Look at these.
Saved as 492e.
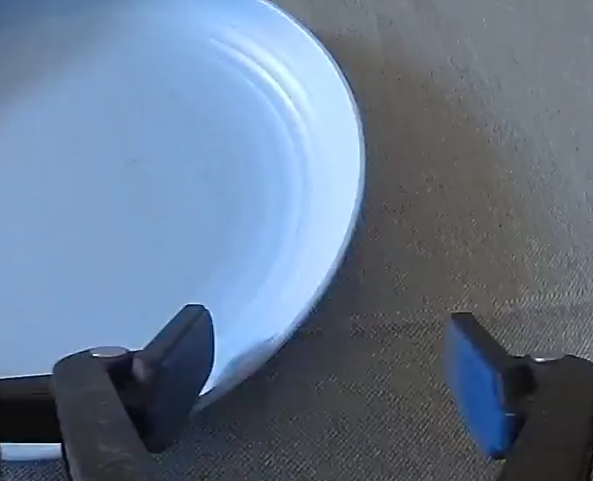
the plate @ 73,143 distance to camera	225 mm.
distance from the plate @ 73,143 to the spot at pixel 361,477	148 mm.
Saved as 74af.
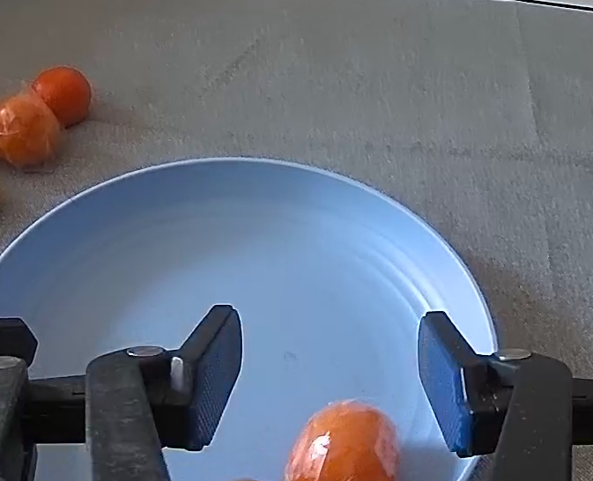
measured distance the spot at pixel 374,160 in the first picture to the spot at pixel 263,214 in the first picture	49 mm.
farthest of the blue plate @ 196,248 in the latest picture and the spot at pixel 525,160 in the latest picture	The spot at pixel 525,160 in the latest picture.
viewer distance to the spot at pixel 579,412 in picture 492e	79 mm.
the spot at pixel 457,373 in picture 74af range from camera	101 mm.
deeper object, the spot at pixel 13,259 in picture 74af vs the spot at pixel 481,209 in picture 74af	The spot at pixel 481,209 in picture 74af.
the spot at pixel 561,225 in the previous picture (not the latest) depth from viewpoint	210 mm.
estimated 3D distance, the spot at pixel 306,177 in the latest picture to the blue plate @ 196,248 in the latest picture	58 mm.
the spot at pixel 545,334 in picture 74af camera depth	259 mm.
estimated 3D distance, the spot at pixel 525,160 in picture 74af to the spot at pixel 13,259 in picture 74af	261 mm.
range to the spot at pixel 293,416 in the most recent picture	235 mm.
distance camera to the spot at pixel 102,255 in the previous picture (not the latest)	202 mm.
